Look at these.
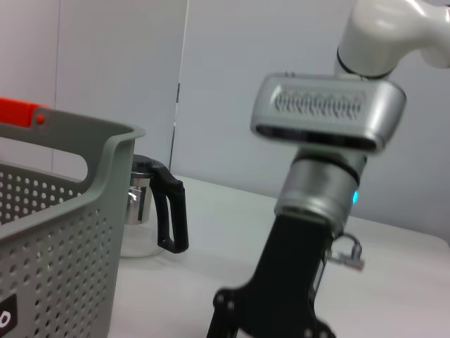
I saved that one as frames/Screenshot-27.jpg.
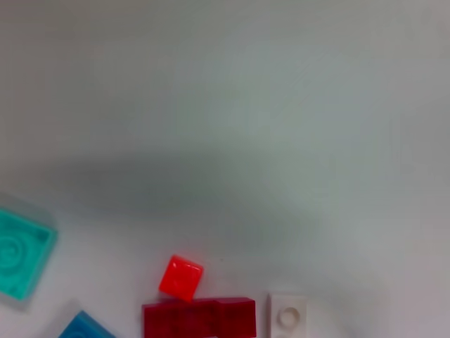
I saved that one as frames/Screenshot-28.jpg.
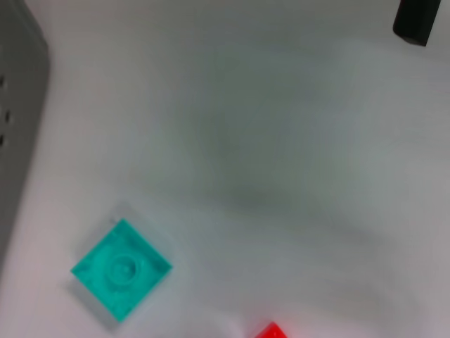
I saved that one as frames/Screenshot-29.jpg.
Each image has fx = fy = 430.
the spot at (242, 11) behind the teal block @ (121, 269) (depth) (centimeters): 4
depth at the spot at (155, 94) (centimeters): 22
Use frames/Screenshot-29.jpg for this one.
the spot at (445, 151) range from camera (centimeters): 21
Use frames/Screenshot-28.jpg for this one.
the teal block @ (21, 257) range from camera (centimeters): 19
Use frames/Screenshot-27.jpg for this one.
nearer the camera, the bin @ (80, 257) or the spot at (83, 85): bin @ (80, 257)
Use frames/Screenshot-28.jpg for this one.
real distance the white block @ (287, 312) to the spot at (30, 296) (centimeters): 12
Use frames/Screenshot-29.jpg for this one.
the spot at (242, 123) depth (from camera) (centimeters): 22
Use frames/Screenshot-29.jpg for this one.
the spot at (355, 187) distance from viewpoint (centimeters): 21
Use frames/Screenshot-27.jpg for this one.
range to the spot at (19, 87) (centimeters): 54
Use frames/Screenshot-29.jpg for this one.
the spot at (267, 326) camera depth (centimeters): 19
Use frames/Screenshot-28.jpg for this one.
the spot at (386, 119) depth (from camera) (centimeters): 21
